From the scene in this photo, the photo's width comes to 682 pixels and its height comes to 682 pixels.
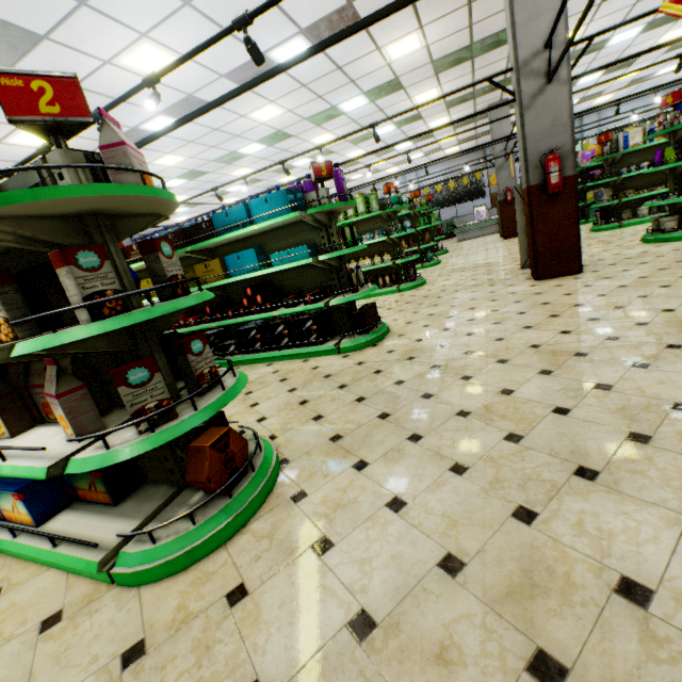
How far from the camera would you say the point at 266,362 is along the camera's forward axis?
5.22 m

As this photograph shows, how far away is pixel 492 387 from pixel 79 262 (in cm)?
287

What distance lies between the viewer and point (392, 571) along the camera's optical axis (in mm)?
1505

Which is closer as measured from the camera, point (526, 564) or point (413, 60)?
point (526, 564)

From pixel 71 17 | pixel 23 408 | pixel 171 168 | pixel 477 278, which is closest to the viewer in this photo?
pixel 23 408

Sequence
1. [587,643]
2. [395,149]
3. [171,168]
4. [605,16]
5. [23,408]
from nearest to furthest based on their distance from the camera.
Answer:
[587,643] < [23,408] < [605,16] < [171,168] < [395,149]

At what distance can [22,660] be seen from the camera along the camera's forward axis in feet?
5.05

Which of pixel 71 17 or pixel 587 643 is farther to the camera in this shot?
pixel 71 17

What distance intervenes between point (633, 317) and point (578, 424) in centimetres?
216

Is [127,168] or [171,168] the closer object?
[127,168]

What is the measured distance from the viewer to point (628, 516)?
1.48 metres

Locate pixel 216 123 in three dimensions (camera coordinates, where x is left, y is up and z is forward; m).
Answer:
(3.09, 5.43, 8.49)

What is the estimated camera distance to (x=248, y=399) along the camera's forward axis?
155 inches

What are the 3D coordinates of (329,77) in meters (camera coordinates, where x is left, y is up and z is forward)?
(0.25, 5.93, 7.67)

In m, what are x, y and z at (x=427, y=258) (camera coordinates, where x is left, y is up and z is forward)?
(-2.96, 2.81, 11.61)

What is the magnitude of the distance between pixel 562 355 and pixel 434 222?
1239 centimetres

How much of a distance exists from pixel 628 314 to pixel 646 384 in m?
1.61

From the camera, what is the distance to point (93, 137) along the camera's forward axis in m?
7.65

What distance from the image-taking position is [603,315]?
370 cm

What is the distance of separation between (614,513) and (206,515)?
6.69ft

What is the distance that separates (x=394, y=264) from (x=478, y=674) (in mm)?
7833

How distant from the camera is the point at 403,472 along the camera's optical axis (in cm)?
210

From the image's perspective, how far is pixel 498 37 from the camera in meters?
7.86
